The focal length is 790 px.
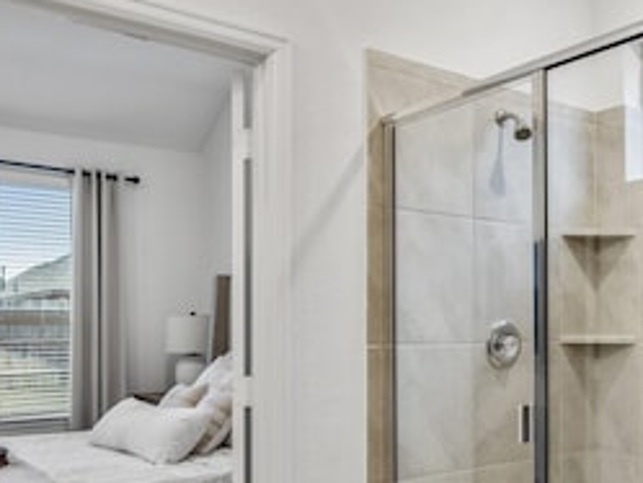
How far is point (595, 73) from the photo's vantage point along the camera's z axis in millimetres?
2152

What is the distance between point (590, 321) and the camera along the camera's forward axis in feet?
7.75

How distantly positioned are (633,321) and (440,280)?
69cm

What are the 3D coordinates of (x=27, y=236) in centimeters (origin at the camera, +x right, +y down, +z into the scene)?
(-183, 0, 576)

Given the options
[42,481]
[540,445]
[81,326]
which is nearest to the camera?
[540,445]

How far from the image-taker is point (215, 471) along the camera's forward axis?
11.6 feet

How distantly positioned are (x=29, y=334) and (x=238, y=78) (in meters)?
3.74

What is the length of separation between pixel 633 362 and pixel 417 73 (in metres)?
1.18

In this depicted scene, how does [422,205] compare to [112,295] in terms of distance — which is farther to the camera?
[112,295]

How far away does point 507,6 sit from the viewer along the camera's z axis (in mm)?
2831

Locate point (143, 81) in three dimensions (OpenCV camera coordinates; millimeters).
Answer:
(-978, -912, 5143)

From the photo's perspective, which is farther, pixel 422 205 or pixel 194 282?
pixel 194 282

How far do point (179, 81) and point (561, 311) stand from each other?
347 cm

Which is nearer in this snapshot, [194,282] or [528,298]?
[528,298]

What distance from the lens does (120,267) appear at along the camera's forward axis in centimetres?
577

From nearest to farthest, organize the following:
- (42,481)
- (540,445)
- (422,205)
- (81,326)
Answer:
(540,445)
(422,205)
(42,481)
(81,326)

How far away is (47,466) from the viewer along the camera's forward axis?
12.5ft

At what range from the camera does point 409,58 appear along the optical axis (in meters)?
2.58

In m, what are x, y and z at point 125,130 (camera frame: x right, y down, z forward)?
(-1.22, -0.70, 5.77)

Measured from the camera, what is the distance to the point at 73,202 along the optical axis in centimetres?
577

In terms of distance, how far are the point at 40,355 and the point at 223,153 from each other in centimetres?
178

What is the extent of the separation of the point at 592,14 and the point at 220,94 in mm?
2771

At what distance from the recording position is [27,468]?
3.72 m
